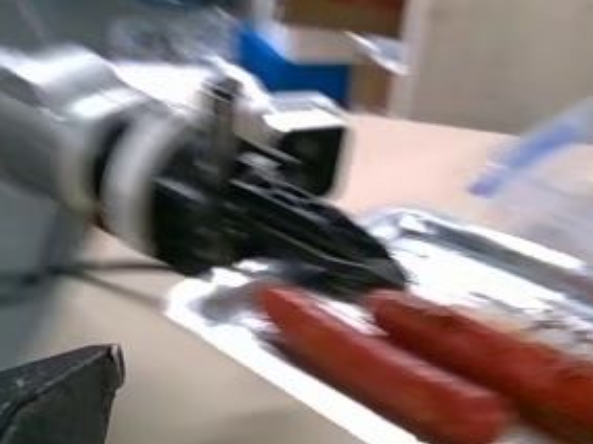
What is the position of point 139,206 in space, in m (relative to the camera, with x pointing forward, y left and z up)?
(0.336, 0.061, 0.006)

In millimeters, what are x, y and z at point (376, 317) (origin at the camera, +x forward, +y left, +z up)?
(332, -32, -39)

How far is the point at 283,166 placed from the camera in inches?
13.72

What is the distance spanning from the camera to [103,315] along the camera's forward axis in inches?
17.45

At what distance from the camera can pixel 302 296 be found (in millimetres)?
344

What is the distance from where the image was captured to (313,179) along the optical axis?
367 mm

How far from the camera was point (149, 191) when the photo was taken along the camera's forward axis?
334 mm

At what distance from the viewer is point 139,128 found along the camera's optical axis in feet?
1.127

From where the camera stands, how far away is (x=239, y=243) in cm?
32.7

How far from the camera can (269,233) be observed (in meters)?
0.324

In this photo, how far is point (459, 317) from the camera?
320 millimetres
